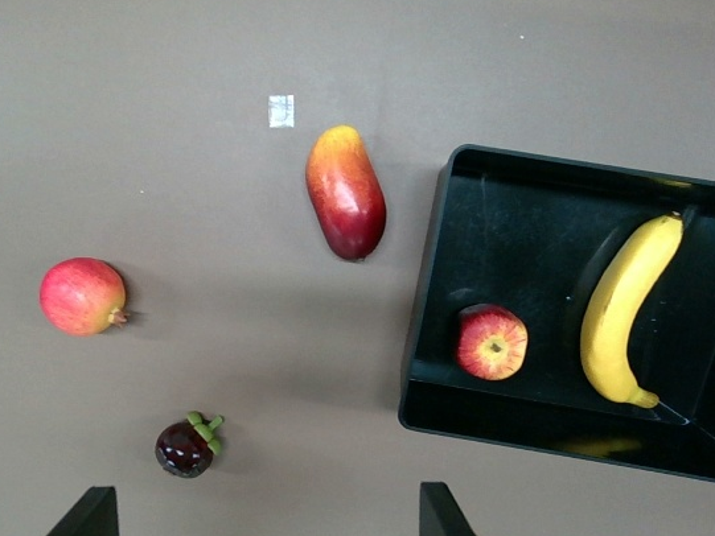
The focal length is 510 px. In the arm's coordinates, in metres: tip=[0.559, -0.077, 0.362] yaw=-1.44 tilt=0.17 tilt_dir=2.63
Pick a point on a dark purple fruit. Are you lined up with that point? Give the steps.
Dark purple fruit: pixel (187, 446)
Where the gripper would land: (330, 284)
Error right in the image ≈ -0.146 m
Error up in the image ≈ -0.159 m
Image right, in the arm's axes = (cos(yaw), sin(yaw)) = (cos(-1.44), sin(-1.44)) = (0.130, -0.991)
Image up, in the arm's axes = (-sin(yaw), cos(yaw)) = (0.991, 0.130)
Move = error right · image right + error up · image up = -0.146 · (0.130, -0.991) + (-0.159) · (0.991, 0.130) = (-0.177, 0.124) m
New position = tip + move = (0.559, -0.077) + (-0.177, 0.124) = (0.382, 0.047) m
Distance to move = √((-0.177)² + 0.124²) = 0.216 m
Lined up (within 0.02 m)? 0.216 ≥ 0.02, so no
